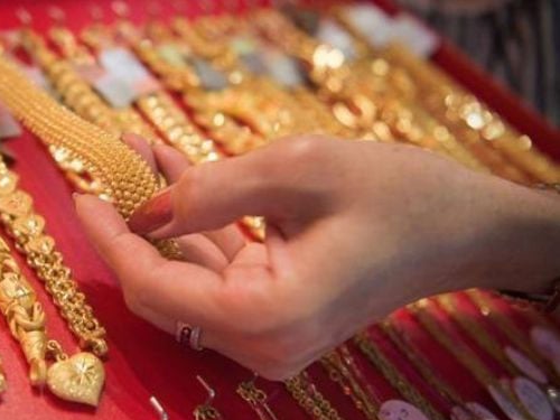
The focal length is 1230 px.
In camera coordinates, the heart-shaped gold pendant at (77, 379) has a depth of 0.44 m.
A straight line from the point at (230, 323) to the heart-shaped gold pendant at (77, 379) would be 0.06 m long.
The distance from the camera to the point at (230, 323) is 0.41 m.
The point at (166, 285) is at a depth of 0.42 m.
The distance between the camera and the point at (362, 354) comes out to 0.51 m.
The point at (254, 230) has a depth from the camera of 0.54 m.
